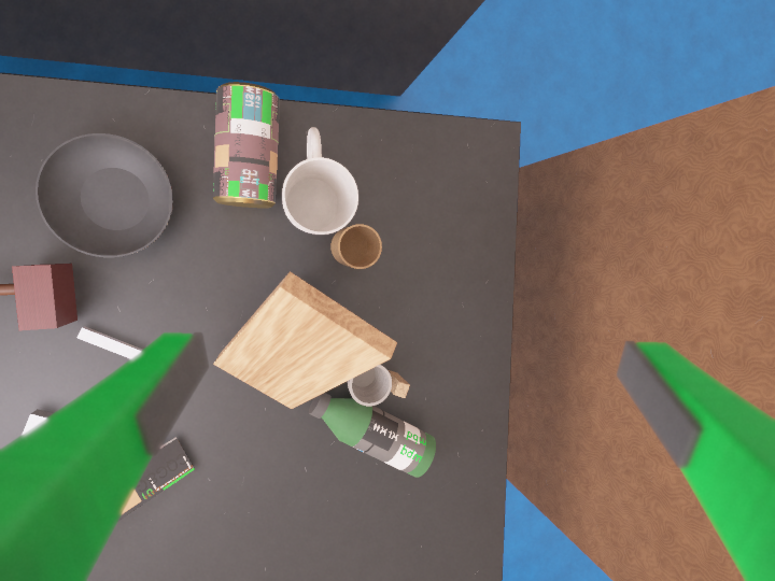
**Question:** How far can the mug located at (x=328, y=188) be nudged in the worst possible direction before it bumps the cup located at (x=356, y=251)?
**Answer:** ~0.6 cm

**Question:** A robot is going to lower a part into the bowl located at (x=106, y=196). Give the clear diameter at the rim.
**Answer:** ~12.3 cm

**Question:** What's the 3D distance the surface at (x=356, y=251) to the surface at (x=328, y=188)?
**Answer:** ~8.3 cm

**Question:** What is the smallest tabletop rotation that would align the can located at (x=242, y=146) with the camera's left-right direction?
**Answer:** ~86 degrees

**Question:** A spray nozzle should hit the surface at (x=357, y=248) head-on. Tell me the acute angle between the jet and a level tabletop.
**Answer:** ~90 degrees

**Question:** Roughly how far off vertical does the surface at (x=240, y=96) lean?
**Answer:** ~78 degrees

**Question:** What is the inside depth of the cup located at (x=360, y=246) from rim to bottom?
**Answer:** ~6.2 cm

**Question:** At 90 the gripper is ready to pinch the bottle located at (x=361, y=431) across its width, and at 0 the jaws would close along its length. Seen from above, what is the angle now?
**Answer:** ~30 degrees

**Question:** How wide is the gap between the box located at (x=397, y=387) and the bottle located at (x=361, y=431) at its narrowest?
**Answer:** ~2.8 cm

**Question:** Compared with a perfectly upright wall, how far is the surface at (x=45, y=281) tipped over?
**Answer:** ~89 degrees

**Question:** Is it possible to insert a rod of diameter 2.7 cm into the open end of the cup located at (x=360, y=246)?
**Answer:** yes

